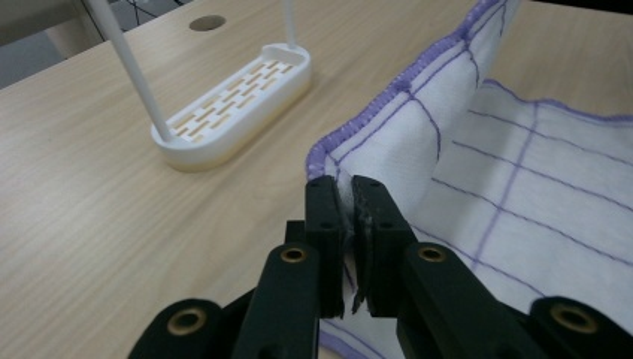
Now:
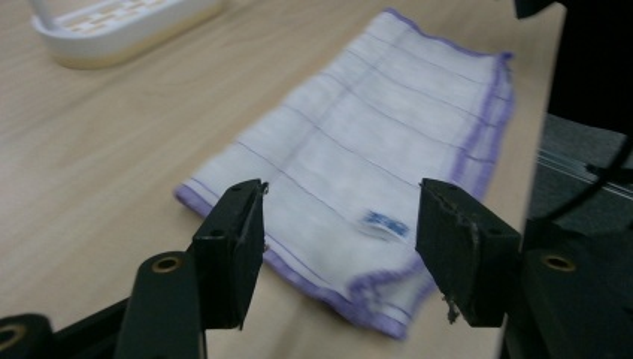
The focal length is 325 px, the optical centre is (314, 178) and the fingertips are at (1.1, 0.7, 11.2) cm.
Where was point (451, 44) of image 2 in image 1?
[569, 110]
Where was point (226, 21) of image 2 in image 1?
[318, 98]
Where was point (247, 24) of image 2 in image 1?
[339, 99]
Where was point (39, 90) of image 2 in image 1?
[160, 201]
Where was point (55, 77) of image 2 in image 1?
[172, 183]
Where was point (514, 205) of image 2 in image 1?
out of view
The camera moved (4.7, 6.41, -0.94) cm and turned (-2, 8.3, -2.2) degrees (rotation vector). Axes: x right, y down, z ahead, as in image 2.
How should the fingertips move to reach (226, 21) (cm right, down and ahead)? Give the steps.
Match in image 1: (318, 98)
Lens distortion: small
With the camera's turn undone = (318, 98) rotated by (2, -8.3, 2.2) degrees = (274, 84)
Parallax in y = 84 - 21 = 63 px
Pixels from centre = 84 - 178 = -94 px
Depth = (focal length * move down - pixels from centre * move ahead) / parallax = (325 * 6.41 - (-94) * (-0.94)) / 63 = (2083.25 - 88.36) / 63 = 1994.89 / 63 = 31.7 cm
Right of the camera: about -8.7 cm
Down from the camera: about -15.4 cm
Offset = (right, down, depth) - fingertips = (-8.7, -15.4, 31.7) - (1.1, 0.7, 11.2) = (-9.8, -16.1, 20.5) cm
Between the fingers? no
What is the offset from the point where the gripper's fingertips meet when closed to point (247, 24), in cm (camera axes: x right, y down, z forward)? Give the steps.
Match in image 1: (339, 99)
Lens distortion: small
With the camera's turn undone = (339, 99) rotated by (2, -8.3, 2.2) degrees = (295, 87)
Parallax in y = 87 - 24 = 63 px
Pixels from centre = 87 - 178 = -91 px
Depth = (focal length * move down - pixels from centre * move ahead) / parallax = (325 * 6.41 - (-91) * (-0.94)) / 63 = (2083.25 - 85.54) / 63 = 1997.71 / 63 = 31.7 cm
Right of the camera: about -6.7 cm
Down from the camera: about -15.1 cm
Offset = (right, down, depth) - fingertips = (-6.7, -15.1, 31.7) - (1.1, 0.7, 11.2) = (-7.8, -15.8, 20.5) cm
Between the fingers? no
